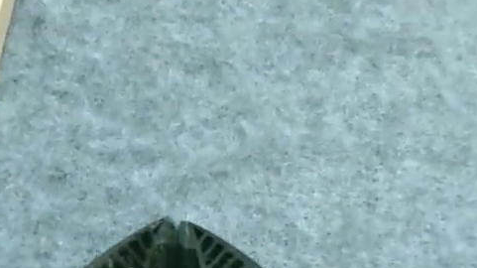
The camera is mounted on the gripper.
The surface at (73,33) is 0.0 inches above the table.
